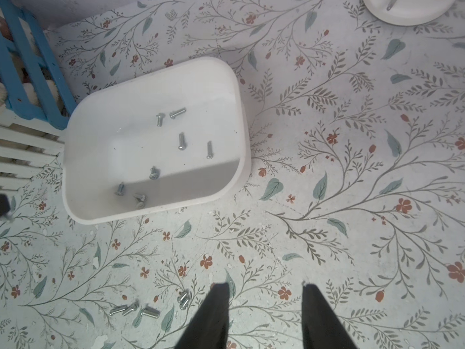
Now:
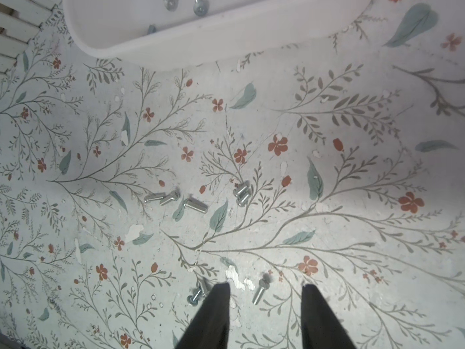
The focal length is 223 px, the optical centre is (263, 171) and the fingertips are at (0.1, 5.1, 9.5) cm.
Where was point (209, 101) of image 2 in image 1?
[160, 233]
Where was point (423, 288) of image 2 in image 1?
out of view
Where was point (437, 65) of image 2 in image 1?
[286, 210]
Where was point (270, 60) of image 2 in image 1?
[199, 206]
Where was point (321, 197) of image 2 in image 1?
[235, 296]
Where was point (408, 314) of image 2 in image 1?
out of view
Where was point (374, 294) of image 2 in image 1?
out of view
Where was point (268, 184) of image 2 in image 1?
[201, 290]
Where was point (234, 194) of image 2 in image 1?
[178, 300]
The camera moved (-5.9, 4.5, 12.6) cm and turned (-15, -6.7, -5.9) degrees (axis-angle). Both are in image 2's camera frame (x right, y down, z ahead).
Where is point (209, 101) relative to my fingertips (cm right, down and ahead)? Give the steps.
Match in image 1: (160, 233)
Lens distortion: small, but non-square pixels can throw off triangulation
Depth: about 21.4 cm
Right of the camera: about -5.2 cm
Down from the camera: about -6.2 cm
Offset = (right, down, depth) - fingertips = (-5.2, -6.2, 21.4) - (0.1, 5.1, 9.5) = (-5.3, -11.3, 11.9) cm
Between the fingers? no
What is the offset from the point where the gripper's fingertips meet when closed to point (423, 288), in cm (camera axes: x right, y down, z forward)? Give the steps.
Match in image 1: out of view, so can't triangulate
Depth: about 15.9 cm
Right of the camera: about 11.4 cm
Down from the camera: about 7.8 cm
Offset = (right, down, depth) - fingertips = (11.4, 7.8, 15.9) - (0.1, 5.1, 9.5) = (11.3, 2.7, 6.4) cm
Between the fingers? no
